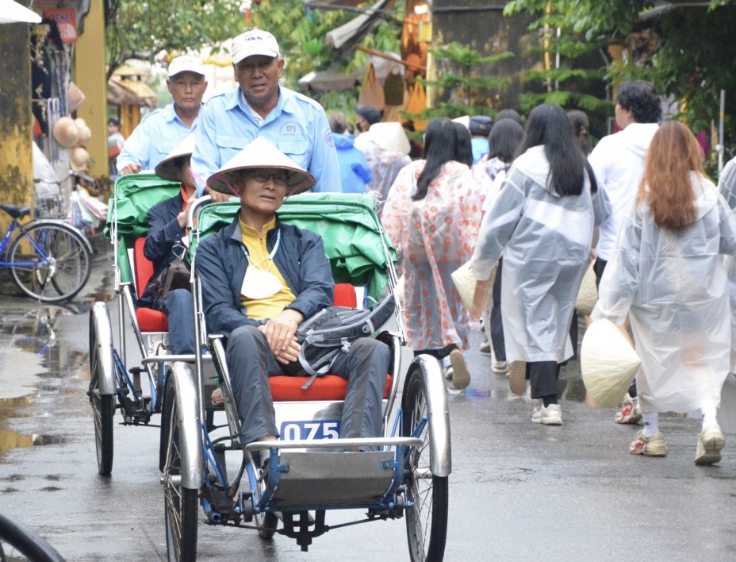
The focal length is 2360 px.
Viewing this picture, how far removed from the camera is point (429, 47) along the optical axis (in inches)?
1581

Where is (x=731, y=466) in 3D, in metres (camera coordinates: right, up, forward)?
(2.03, -1.03, 13.15)

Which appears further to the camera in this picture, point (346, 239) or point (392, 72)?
point (392, 72)

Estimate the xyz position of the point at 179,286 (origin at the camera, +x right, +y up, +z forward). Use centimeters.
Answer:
(-95, -3, 1185)

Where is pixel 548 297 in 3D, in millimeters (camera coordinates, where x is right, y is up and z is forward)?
(1154, -104, 15079)

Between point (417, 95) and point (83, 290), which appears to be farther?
point (417, 95)

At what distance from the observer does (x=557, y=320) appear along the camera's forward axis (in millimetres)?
15131

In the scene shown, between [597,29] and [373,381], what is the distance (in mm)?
14610

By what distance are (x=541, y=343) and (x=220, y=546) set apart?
17.2ft

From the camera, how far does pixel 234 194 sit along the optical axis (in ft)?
34.3

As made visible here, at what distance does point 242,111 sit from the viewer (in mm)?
12206

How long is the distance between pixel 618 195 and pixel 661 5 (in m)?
6.73

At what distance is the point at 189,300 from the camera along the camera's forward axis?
1141cm

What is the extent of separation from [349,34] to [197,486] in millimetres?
34986

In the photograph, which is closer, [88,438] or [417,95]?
[88,438]

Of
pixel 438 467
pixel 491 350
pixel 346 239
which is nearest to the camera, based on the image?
pixel 438 467

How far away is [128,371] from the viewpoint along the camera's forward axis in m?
13.0

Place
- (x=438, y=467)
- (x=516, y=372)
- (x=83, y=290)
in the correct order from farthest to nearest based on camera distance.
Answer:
(x=83, y=290), (x=516, y=372), (x=438, y=467)

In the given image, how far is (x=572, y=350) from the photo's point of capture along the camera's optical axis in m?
15.6

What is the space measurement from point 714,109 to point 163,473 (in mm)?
15441

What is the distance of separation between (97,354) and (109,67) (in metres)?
39.3

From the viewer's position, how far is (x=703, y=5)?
20960 mm

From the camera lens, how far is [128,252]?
13164 mm
